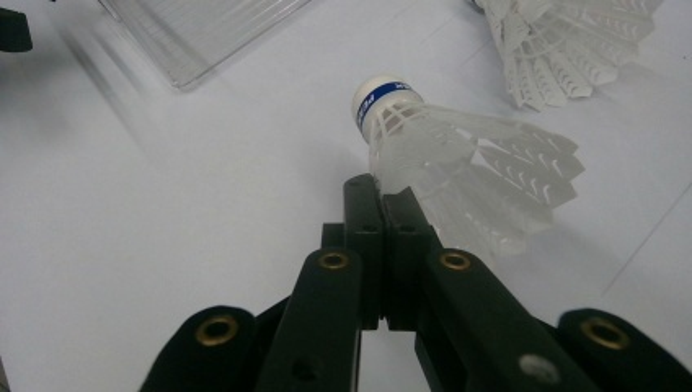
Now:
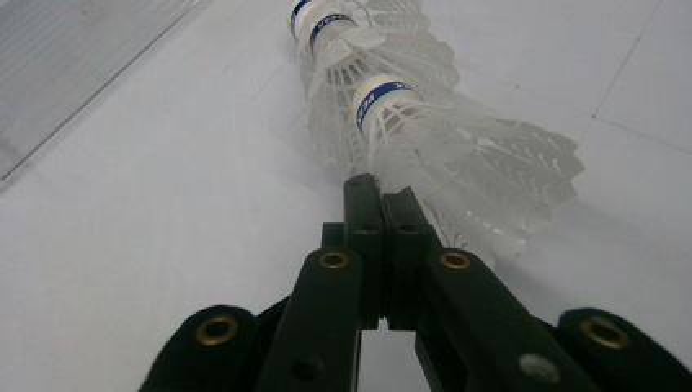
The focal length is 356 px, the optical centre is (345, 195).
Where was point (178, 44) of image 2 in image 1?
out of view
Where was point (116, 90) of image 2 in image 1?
[293, 23]
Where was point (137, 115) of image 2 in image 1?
[313, 43]
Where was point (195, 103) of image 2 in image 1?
[367, 40]
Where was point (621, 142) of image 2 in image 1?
out of view
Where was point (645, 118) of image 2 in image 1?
out of view
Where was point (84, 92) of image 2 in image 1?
[263, 21]
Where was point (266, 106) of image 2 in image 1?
[435, 50]
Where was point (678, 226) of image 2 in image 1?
out of view
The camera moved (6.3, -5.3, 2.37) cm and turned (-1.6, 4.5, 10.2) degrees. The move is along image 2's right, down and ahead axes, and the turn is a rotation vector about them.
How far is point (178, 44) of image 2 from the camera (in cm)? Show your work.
In image 1: out of view, so can't triangulate
Estimated depth ≈ 22.3 cm
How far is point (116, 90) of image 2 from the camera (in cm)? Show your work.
In image 1: (293, 23)
Lens distortion: small
Without the rotation = (293, 23) rotated by (1.6, -4.5, -10.2) degrees = (232, 22)
Shift in x = 232 − 116 = 116 px
Pixels from centre = 232 − 345 = -113 px
Depth = (focal length × move right − pixels from centre × move ahead) ÷ shift = (356 × 6.3 − (-113) × 2.37) ÷ 116 = (2242.8 − (-267.81)) ÷ 116 = 2510.61 ÷ 116 = 21.6 cm
